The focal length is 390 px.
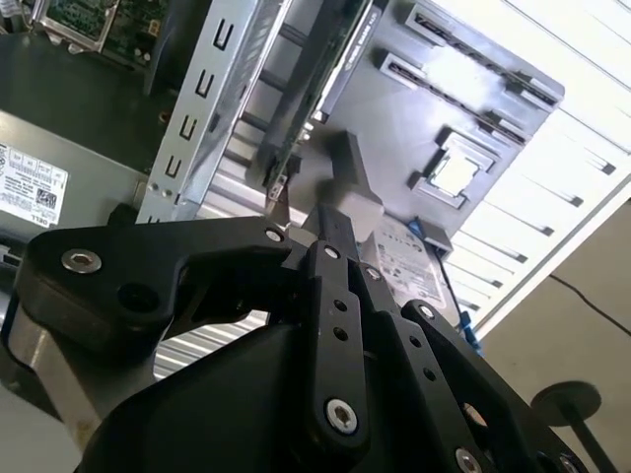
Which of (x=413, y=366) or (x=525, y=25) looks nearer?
(x=413, y=366)

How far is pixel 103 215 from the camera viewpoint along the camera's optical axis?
0.730 feet

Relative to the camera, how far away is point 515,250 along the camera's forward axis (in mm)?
423

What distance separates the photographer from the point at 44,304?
0.214 feet

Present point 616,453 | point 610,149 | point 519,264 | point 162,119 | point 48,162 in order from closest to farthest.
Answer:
1. point 48,162
2. point 162,119
3. point 610,149
4. point 519,264
5. point 616,453

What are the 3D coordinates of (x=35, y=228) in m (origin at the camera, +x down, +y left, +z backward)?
(-0.005, 0.165, -0.228)

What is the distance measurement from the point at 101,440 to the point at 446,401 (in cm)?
6.0

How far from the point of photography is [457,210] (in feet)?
1.261

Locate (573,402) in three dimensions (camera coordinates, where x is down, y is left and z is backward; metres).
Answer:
(0.777, -1.203, -1.795)

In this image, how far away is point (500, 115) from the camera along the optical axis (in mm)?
337

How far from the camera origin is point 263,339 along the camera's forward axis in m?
0.081

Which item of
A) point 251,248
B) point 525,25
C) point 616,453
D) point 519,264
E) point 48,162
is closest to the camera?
point 251,248

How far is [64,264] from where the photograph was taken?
0.224 feet

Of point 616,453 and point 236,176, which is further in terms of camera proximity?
point 616,453

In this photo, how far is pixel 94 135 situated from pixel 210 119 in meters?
0.082

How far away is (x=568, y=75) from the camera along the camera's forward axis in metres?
0.328

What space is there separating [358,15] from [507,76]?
0.151 m

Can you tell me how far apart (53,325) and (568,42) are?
39.5 centimetres

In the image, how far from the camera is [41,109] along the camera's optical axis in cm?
21.0

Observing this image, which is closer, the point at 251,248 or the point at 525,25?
the point at 251,248

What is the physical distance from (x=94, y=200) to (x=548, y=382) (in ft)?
6.770

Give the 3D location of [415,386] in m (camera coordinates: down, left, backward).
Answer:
(0.030, -0.020, -0.077)
